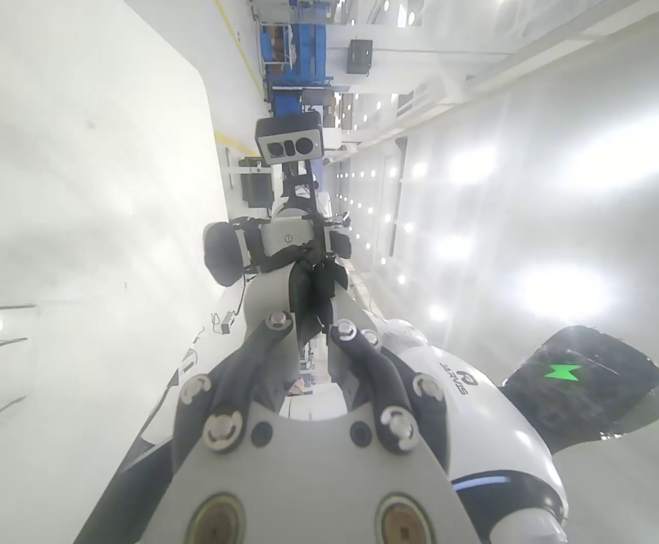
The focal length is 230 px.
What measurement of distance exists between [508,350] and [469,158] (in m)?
3.733

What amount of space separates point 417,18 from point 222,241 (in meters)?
6.724

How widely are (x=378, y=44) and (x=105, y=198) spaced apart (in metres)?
6.290

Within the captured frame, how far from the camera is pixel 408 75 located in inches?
190.37

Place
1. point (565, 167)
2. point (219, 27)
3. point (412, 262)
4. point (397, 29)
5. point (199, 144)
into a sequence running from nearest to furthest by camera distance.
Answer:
point (199, 144)
point (219, 27)
point (565, 167)
point (397, 29)
point (412, 262)

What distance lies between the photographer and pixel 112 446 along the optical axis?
305mm

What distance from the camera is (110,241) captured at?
12.32 inches

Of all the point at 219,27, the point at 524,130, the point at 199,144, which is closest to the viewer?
the point at 199,144

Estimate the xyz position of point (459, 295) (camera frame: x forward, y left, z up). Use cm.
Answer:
(495.9, -307.6, -55.9)

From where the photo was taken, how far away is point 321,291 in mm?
120

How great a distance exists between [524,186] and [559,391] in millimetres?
4815

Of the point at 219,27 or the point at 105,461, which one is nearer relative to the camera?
the point at 105,461

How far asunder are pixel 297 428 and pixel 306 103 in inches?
269.26

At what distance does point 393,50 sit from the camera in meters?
4.549

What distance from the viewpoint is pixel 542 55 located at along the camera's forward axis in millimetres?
3538

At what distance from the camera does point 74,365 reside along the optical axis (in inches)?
10.21

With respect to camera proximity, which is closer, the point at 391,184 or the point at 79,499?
the point at 79,499

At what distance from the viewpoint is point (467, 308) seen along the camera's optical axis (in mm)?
4811

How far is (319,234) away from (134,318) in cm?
32.7

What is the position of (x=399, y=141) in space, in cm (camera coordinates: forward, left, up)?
(624.5, -225.0, 349.0)

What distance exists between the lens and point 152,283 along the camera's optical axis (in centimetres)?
39.4

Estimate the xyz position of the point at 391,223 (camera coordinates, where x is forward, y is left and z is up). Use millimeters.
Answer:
(6813, -2216, 1386)

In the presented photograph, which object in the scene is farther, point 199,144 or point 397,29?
point 397,29
